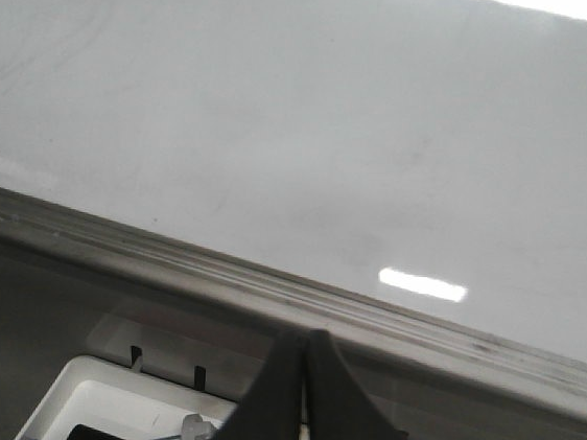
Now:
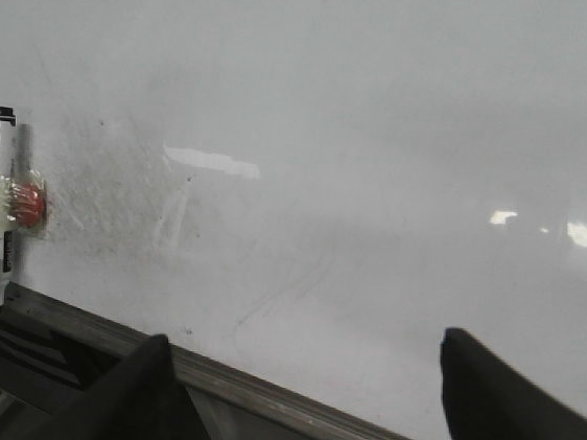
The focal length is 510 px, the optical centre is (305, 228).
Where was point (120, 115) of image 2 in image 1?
out of view
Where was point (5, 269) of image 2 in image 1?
out of view
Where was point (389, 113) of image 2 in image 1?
out of view
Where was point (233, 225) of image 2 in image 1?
out of view
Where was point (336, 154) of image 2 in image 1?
out of view
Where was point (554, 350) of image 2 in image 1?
[372, 121]
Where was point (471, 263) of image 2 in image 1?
[289, 22]
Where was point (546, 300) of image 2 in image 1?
[367, 63]
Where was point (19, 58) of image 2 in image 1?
out of view
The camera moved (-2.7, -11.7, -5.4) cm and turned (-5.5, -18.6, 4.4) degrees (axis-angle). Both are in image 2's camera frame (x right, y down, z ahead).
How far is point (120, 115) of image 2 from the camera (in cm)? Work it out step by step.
Same point in image 1: out of view, so can't triangulate
Estimated depth ≈ 31.9 cm
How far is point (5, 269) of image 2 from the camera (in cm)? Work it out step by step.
Same point in image 1: out of view, so can't triangulate
Estimated depth ≈ 35.0 cm
